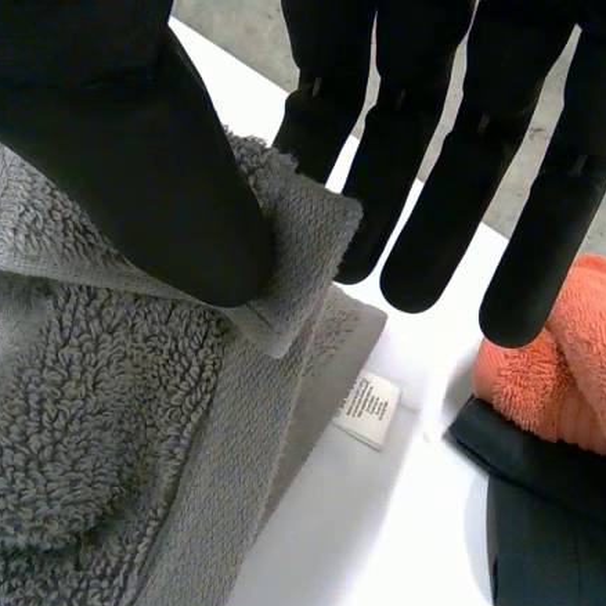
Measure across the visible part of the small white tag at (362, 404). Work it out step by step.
Physical span ≈ 2.4 cm
Edge pixels: (347, 396), (391, 420)
Span in the image = √((391 − 347)² + (420 − 396)²) = 50 px
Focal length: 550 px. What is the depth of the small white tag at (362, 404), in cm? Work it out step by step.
Distance from the camera = focal length × physical span ÷ span in the image = 550 × 2.4 ÷ 50 = 26.4 cm
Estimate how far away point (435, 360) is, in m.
0.319
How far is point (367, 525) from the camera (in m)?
0.208
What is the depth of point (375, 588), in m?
0.190
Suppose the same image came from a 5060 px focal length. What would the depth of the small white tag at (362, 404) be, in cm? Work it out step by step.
Distance from the camera = focal length × physical span ÷ span in the image = 5060 × 2.4 ÷ 50 = 242.9 cm
